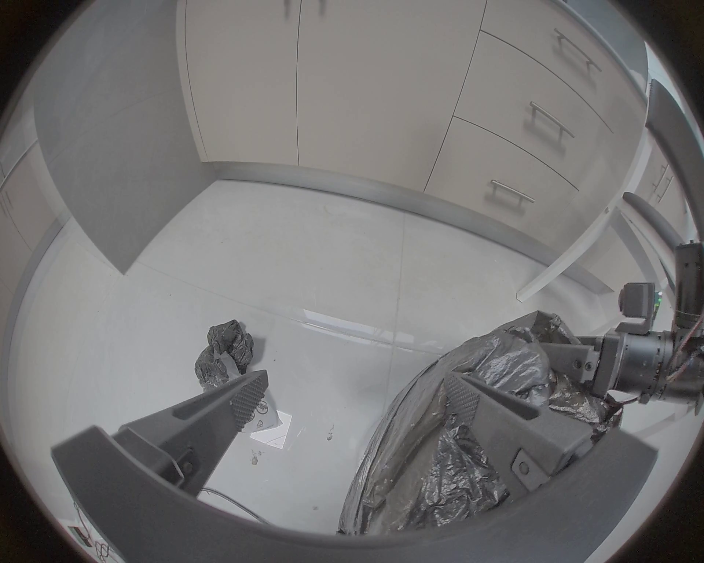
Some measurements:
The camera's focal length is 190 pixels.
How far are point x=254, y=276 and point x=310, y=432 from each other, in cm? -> 33.9 centimetres
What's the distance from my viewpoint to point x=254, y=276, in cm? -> 40.9 centimetres
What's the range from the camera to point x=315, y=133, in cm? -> 42.0 centimetres
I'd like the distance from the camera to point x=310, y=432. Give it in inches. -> 10.1 inches
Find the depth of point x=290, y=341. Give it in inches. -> 13.4 inches
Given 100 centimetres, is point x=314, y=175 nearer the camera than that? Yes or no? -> yes
